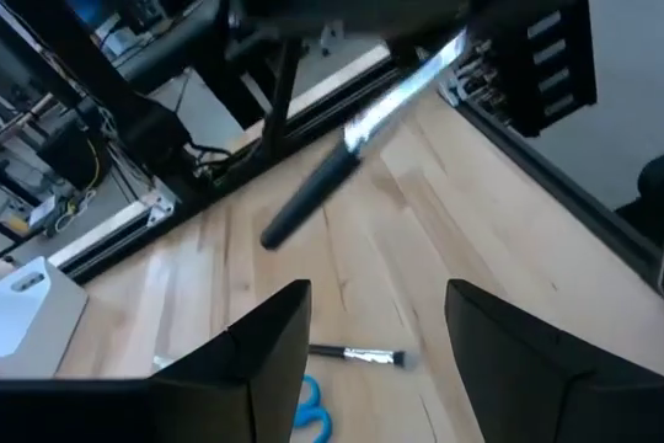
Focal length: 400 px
Q: How far is the silver ferrule at <371, 356> beyond where the jaws currently end, along the gripper axis?
A: 523 millimeters
B: 141 millimeters
C: 271 millimeters
A: B
Q: up/down in my cam frame to face the silver ferrule at <371, 356>
A: up
B: down
A: B
